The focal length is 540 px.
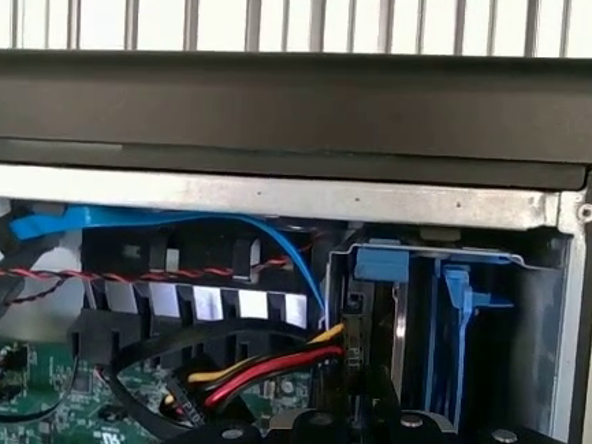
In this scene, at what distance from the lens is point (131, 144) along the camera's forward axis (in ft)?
0.54

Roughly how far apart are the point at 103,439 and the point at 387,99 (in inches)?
11.64

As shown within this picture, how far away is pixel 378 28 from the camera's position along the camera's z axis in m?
0.32

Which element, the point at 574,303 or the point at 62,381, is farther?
the point at 62,381

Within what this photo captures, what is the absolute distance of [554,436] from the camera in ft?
0.49

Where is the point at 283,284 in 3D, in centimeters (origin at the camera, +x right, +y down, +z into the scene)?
(-0.5, 2.7, 22.7)

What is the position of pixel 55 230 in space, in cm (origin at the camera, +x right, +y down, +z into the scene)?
(-8.1, 0.3, 18.3)

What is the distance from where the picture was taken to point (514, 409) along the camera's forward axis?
0.19 m

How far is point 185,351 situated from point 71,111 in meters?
0.12

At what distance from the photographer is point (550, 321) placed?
0.17m

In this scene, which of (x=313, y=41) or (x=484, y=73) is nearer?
(x=484, y=73)

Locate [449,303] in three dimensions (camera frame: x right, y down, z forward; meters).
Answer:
(0.055, 0.030, 0.192)

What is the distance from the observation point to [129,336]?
0.25 meters

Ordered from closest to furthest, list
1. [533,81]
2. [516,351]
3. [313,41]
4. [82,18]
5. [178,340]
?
1. [533,81]
2. [516,351]
3. [178,340]
4. [313,41]
5. [82,18]

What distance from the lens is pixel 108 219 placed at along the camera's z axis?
17.5 centimetres

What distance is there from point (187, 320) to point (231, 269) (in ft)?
0.13

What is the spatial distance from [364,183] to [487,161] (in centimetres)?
3.4

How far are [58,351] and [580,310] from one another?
310mm

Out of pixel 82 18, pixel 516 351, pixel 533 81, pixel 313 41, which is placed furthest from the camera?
pixel 82 18

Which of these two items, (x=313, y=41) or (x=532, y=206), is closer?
(x=532, y=206)

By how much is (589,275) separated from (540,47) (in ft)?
0.69

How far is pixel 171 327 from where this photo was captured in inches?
9.62

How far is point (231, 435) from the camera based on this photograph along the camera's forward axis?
0.10 metres
